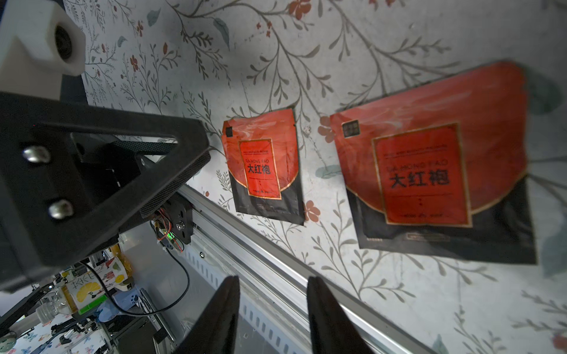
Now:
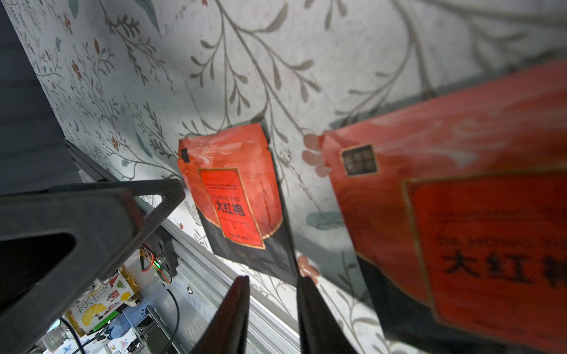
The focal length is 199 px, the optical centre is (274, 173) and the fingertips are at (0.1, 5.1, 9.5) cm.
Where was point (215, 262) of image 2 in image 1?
[233, 223]
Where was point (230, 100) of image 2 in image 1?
[274, 94]
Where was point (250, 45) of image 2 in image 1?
[294, 63]
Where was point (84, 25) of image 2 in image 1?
[158, 32]
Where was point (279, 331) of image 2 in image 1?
[283, 275]
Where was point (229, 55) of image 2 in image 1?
[279, 66]
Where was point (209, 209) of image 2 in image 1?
[241, 172]
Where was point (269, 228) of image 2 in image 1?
[287, 182]
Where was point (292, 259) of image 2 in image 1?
[301, 204]
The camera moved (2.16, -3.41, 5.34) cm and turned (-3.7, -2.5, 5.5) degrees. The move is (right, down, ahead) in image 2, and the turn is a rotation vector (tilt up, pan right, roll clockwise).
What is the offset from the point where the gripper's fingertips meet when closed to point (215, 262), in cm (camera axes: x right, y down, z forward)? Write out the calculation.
In image 1: (233, 223)
Lens distortion: small
Without the rotation = (233, 223) rotated by (3.7, 2.5, -5.5) degrees = (247, 212)
Parallax in y = 212 - 262 = -50 px
Pixels from centre = 212 - 173 = 39 px
Depth = (focal length * move down - pixels from centre * move ahead) / parallax = (199 * (-3.41) - 39 * 5.34) / (-50) = (-678.59 - 208.26) / (-50) = -886.85 / (-50) = 17.7 cm
Right of the camera ~ -5.3 cm
Down from the camera ~ 7.4 cm
From the fingertips = (right, down, depth) - fingertips = (-5.3, 7.4, 17.7) - (0.1, 5.1, 9.5) = (-5.4, 2.3, 8.2) cm
Would closing now pinch that exact spot? no
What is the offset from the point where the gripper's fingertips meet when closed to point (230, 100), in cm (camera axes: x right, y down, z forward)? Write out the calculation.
In image 1: (274, 94)
Lens distortion: small
Without the rotation = (274, 94) rotated by (3.7, 2.5, -5.5) degrees = (274, 79)
Parallax in x = 274 - 230 = 44 px
Pixels from centre = 274 - 274 = 0 px
Depth = (focal length * move right - pixels from centre * move ahead) / parallax = (199 * 2.16 - 0 * 5.34) / 44 = (429.84 - 0) / 44 = 429.84 / 44 = 9.8 cm
Right of the camera ~ -2.2 cm
Down from the camera ~ -3.3 cm
From the fingertips = (right, down, depth) - fingertips = (-2.2, -3.3, 9.8) - (0.1, 5.1, 9.5) = (-2.3, -8.4, 0.3) cm
Would closing now pinch that exact spot? no
